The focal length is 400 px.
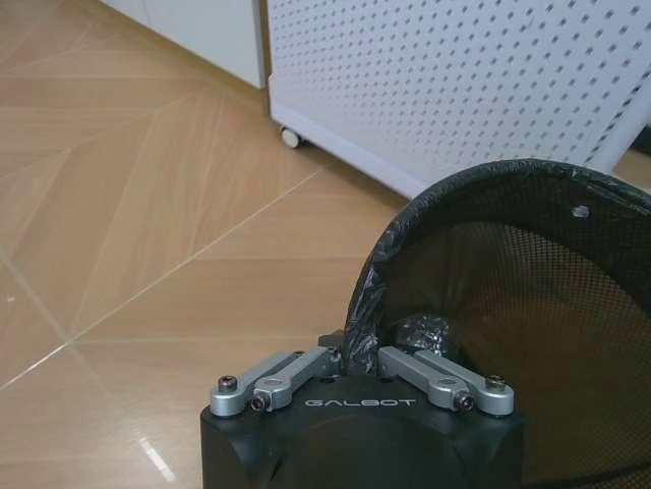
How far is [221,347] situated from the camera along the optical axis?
569 mm

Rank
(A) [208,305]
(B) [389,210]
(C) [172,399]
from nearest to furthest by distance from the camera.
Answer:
(C) [172,399] → (A) [208,305] → (B) [389,210]

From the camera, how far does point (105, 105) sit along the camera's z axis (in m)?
0.945

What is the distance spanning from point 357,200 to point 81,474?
23.07 inches

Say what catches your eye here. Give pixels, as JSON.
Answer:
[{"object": "trash bin", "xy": [509, 307]}]

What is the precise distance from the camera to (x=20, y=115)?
0.902 m

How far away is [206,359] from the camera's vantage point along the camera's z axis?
557 millimetres

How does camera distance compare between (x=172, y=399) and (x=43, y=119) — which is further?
(x=43, y=119)

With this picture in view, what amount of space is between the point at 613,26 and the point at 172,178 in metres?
0.718

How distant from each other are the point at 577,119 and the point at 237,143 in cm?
66.3

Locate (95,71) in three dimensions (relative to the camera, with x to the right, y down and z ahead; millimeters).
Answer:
(-605, -458, 1033)

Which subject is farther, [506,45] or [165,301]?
[165,301]

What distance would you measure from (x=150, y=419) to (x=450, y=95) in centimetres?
55.2

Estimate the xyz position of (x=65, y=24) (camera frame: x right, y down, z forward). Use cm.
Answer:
(-78.5, -66.7, 119.0)

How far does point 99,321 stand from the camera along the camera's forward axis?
58.7cm

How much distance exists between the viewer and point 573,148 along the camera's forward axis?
426 millimetres

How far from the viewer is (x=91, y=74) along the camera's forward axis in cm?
102.5

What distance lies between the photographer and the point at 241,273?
25.73 inches
